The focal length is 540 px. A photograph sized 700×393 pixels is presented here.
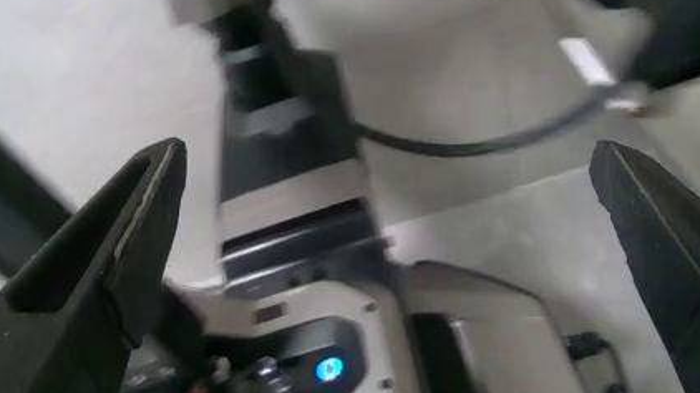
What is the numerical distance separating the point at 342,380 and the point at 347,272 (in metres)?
0.09

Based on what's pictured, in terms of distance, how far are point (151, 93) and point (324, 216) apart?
0.44 metres

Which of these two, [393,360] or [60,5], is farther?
[60,5]

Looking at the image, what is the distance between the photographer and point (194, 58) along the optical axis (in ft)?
2.44

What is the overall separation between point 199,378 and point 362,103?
58.4 cm

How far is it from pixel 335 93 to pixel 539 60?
1.459 feet

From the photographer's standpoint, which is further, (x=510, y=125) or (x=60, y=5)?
(x=510, y=125)

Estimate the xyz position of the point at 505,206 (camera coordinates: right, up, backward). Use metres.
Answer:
(0.299, -0.018, -1.054)

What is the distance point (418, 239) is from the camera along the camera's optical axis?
3.616 feet

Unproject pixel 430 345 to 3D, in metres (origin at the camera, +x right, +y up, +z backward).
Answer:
(0.093, -0.172, -0.640)

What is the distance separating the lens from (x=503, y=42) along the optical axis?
836mm

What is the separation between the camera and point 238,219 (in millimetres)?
490

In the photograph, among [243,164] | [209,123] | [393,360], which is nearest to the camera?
[393,360]

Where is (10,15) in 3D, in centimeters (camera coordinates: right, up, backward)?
(-43.1, 23.0, -67.6)

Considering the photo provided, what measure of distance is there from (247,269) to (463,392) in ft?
0.94

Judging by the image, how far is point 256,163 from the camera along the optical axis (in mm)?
535

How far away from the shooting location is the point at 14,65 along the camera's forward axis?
2.377 feet

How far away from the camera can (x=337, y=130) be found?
0.53 m

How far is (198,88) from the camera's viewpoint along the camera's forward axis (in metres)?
0.78

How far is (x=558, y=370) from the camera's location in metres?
0.58

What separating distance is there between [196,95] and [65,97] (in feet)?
0.60

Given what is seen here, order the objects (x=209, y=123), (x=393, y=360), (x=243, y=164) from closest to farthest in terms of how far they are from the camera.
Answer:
(x=393, y=360) < (x=243, y=164) < (x=209, y=123)

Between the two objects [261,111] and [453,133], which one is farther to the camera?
[453,133]
